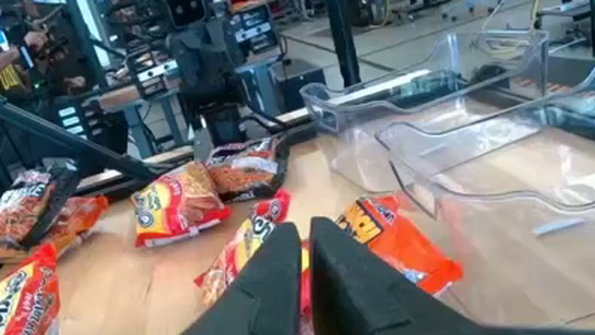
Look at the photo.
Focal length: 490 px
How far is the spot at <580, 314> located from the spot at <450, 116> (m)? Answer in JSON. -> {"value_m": 0.409}
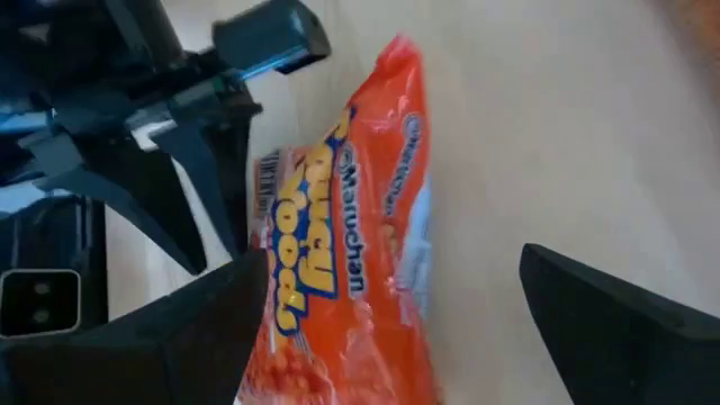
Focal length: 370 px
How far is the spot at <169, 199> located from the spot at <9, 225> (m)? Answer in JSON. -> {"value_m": 0.164}
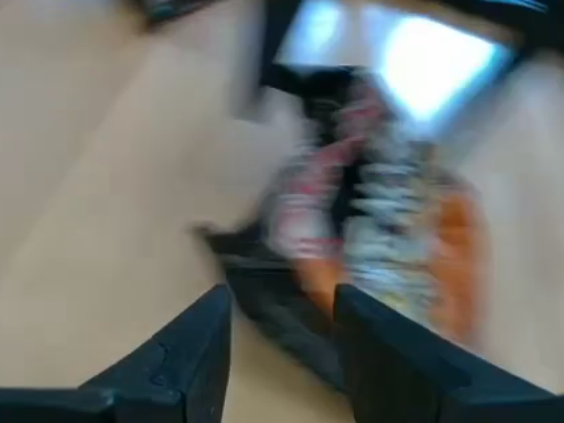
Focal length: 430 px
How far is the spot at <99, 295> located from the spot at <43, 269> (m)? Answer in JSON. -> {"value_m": 0.024}
